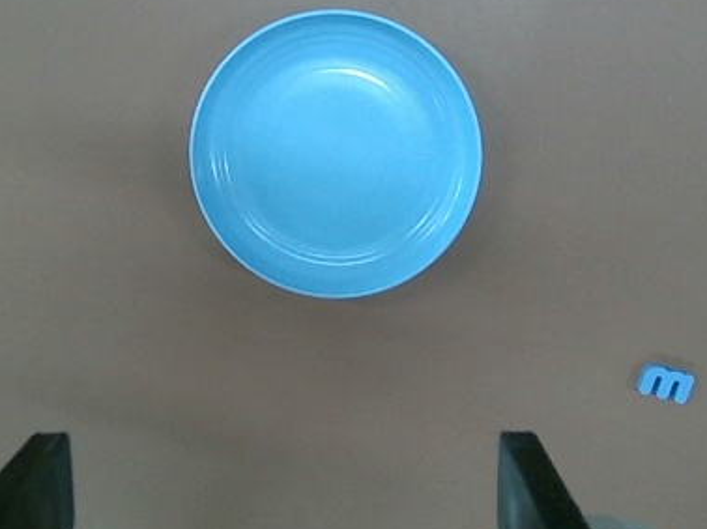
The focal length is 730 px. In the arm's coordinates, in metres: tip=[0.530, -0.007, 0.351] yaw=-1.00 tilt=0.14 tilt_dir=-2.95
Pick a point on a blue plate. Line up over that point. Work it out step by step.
Blue plate: at (337, 133)
Spot straight below the gripper: (344, 153)
Gap right in the image ≈ -0.004 m
Gap up in the image ≈ 0.014 m
Image right, in the arm's axes = (cos(yaw), sin(yaw)) = (cos(-1.00), sin(-1.00)) = (0.540, -0.841)
Image up, in the arm's axes = (-sin(yaw), cos(yaw)) = (0.841, 0.540)
Move = gap right * image right + gap up * image up = -0.004 * (0.540, -0.841) + 0.014 * (0.841, 0.540) = (0.010, 0.011) m
Goal = tip + move = (0.530, -0.007) + (0.010, 0.011) = (0.540, 0.004) m
Distance to move = sqrt(0.010^2 + 0.011^2) = 0.015 m
Lined up before the move (within 0.02 m)? 0.015 < 0.02, so yes
